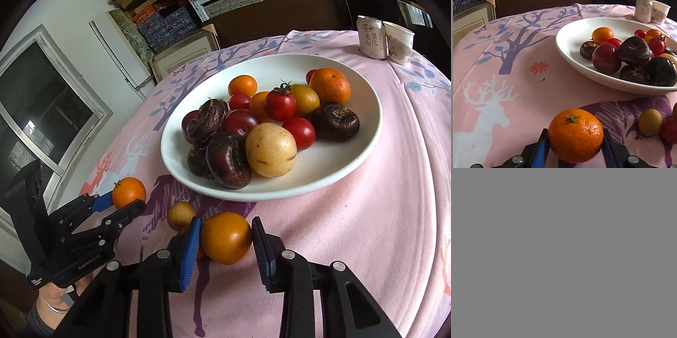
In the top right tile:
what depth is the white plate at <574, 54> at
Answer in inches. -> Around 8.9 inches.
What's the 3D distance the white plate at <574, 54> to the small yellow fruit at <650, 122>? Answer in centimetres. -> Estimated: 15.7 centimetres.
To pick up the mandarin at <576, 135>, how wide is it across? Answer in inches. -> It's about 1.7 inches across.
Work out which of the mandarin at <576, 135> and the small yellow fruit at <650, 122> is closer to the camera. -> The mandarin, it seems.
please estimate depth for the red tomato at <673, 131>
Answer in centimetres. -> 12.5 centimetres or so.
